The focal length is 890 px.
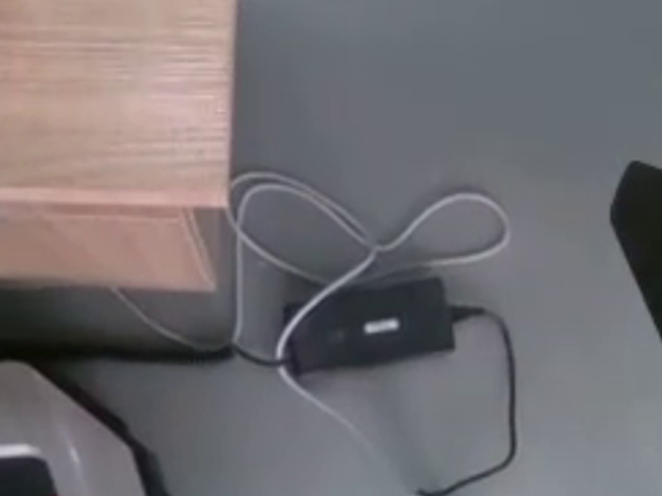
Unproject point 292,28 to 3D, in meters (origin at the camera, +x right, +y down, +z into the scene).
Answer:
(-0.059, -0.312, 1.274)

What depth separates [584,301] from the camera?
1.25 meters

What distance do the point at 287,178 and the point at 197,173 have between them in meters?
0.79

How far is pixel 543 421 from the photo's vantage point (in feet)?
4.02

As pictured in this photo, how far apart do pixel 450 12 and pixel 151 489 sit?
0.78 meters

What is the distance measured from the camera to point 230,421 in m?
1.18

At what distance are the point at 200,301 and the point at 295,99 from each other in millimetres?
318

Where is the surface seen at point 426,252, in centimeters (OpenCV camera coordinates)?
(12.2, 0.5, 123.8)

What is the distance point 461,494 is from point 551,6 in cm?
68.7

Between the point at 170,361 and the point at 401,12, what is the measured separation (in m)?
0.59

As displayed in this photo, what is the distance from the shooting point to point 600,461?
1.22 meters

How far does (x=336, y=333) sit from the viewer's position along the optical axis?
1170 millimetres

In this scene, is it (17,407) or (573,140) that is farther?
(573,140)

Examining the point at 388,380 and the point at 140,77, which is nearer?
the point at 140,77

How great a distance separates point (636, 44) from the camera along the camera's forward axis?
4.331 feet

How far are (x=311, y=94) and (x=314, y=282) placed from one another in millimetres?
267

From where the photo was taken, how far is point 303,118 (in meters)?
1.25

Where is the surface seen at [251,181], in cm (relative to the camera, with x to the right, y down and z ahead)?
(-11.3, -9.2, 122.5)

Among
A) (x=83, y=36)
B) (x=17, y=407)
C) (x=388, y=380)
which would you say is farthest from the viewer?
(x=388, y=380)

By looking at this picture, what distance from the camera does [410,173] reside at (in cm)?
125.6

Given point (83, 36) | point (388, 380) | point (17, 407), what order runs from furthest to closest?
1. point (388, 380)
2. point (17, 407)
3. point (83, 36)

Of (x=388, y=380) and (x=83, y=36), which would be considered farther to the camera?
(x=388, y=380)

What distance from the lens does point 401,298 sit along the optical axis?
46.83 inches
